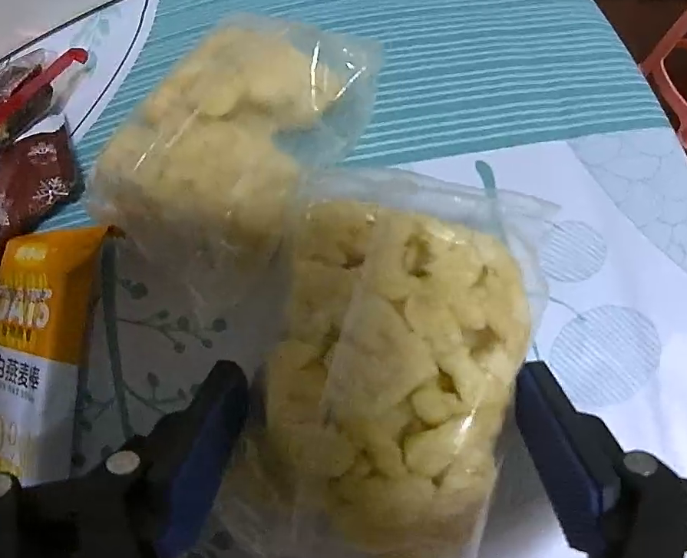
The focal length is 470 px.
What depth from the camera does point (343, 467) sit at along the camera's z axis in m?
0.09

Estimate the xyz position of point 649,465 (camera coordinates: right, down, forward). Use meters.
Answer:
(0.055, 0.036, 0.068)

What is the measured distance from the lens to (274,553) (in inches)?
4.06

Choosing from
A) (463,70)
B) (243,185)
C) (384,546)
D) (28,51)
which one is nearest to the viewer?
(384,546)

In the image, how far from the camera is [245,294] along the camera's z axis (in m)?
0.13

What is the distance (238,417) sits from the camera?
10.5 centimetres

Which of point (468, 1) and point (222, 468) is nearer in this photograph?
point (222, 468)

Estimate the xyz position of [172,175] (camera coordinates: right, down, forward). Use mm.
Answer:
(-45, -26, 114)

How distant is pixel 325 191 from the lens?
12.6cm

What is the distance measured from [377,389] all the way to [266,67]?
92 mm

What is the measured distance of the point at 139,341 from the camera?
13.7 cm

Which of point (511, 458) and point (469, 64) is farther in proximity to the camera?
point (469, 64)

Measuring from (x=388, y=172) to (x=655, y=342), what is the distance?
0.322 ft

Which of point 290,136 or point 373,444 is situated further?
point 290,136

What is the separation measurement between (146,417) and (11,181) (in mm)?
100

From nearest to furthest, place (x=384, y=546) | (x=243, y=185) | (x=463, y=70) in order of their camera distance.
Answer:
(x=384, y=546)
(x=243, y=185)
(x=463, y=70)

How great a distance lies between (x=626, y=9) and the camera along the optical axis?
95.6 cm

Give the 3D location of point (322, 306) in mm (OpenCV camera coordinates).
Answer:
(-5, 6, 104)

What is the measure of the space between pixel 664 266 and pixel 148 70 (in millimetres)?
207

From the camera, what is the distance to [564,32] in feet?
0.51

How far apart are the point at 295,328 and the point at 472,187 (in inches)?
2.82

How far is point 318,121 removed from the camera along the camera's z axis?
0.13 meters

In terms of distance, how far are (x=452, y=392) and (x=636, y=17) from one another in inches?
53.63
